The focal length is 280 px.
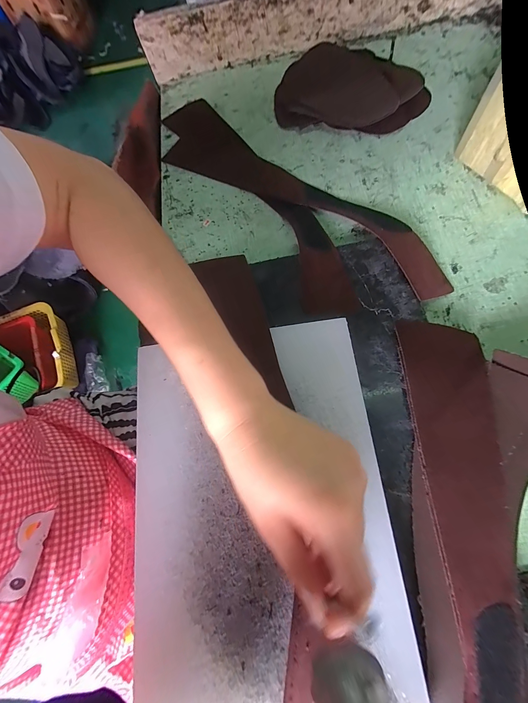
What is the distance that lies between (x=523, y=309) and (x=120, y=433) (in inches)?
19.57

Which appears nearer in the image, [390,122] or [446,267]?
[446,267]

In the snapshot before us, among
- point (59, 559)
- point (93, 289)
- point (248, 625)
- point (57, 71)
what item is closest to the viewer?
point (248, 625)

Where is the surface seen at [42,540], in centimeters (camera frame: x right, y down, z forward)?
(-20.8, 17.7, 26.2)

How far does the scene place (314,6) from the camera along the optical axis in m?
0.392

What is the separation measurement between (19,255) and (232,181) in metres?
0.280

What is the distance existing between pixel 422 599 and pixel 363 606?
0.112m

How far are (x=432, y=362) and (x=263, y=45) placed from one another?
1.740ft

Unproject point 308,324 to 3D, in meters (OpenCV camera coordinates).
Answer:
(0.040, -0.025, 0.254)

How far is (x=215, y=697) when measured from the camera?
0.190 metres

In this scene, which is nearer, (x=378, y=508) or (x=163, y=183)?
(x=378, y=508)

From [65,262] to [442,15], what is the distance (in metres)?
1.277

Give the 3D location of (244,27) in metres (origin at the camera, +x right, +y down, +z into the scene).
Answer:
(-0.028, -0.471, 0.405)

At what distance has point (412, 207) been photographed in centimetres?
33.9

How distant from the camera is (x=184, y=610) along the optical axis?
0.205m

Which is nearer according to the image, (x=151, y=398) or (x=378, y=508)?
(x=378, y=508)

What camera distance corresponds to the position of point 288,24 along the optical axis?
40.5 cm

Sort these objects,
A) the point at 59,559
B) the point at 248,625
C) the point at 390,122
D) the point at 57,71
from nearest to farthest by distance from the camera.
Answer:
the point at 248,625 < the point at 59,559 < the point at 390,122 < the point at 57,71

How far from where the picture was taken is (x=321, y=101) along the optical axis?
0.379 metres

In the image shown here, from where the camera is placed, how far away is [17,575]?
24.7cm

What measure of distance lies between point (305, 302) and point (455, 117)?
0.341 meters

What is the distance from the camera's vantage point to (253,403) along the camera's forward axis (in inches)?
7.00

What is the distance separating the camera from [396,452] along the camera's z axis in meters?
0.247
